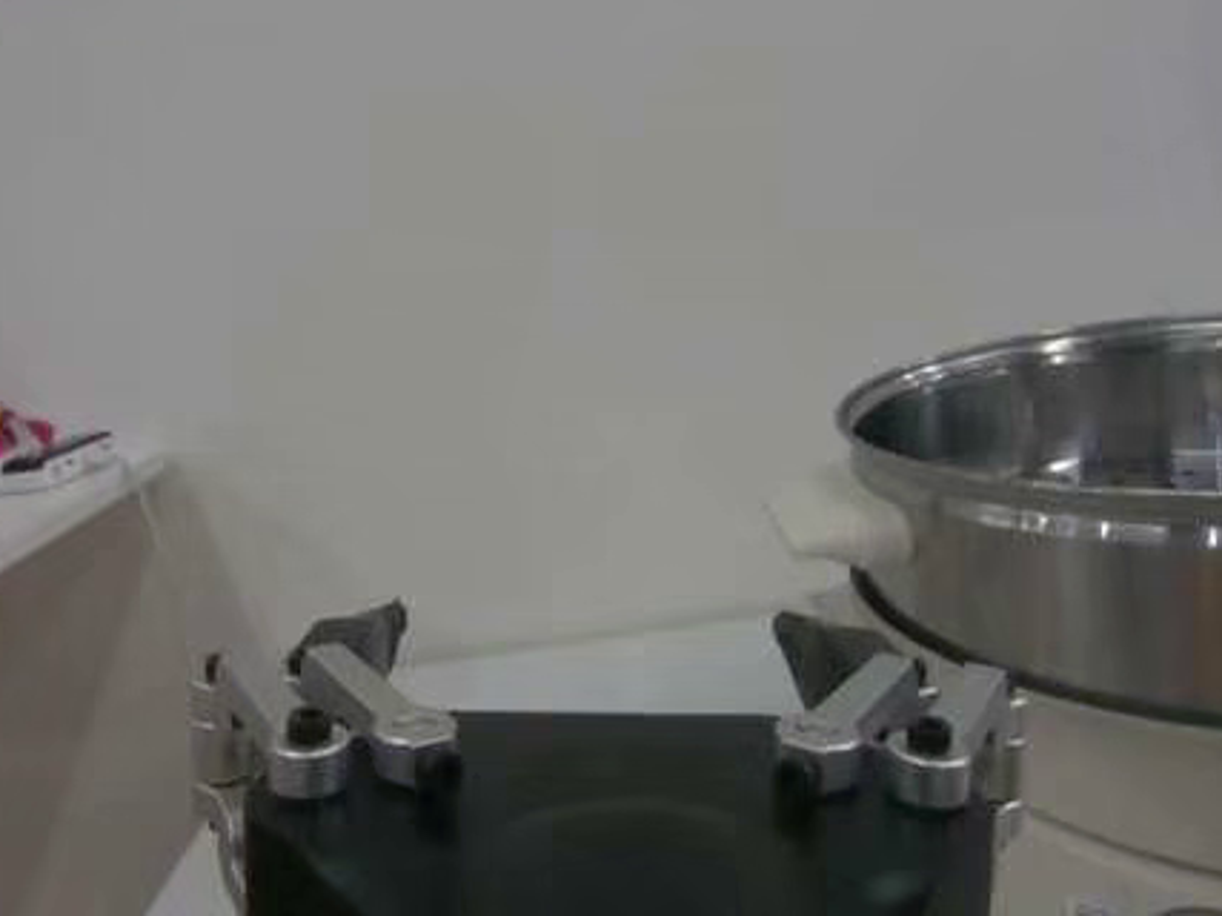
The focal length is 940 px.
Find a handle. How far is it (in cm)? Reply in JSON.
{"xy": [842, 525], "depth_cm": 36.7}
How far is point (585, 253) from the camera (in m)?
0.69
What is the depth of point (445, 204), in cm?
69.5
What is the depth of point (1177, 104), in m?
0.63
